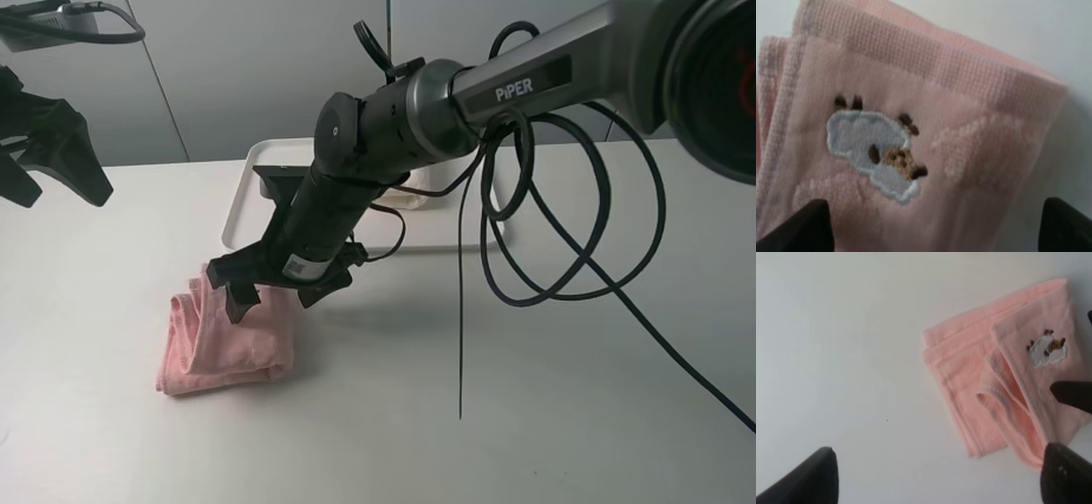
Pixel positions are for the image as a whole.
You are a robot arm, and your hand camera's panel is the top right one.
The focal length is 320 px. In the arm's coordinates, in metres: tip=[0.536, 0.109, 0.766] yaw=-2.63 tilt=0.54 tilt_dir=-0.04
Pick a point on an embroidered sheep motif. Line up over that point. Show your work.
Embroidered sheep motif: at (877, 154)
Where the gripper would land: (935, 203)
Offset right in the picture ≈ -0.020 m
Offset up in the picture ≈ 0.019 m
Picture right, in the arm's axes = (cos(yaw), sin(yaw)) = (cos(-2.63), sin(-2.63)) = (-0.872, -0.490)
Picture up, in the arm's axes = (-sin(yaw), cos(yaw)) = (0.490, -0.872)
Move = offset right · picture right + offset up · picture up = -0.020 · (-0.872, -0.490) + 0.019 · (0.490, -0.872) = (0.027, -0.007) m
Goal = tip + move = (0.536, 0.109) + (0.027, -0.007) = (0.563, 0.102) m
Length of the move = √(0.027² + (-0.007)²) = 0.028 m
Already lined up (within 0.02 m)? 0.028 ≥ 0.02, so no
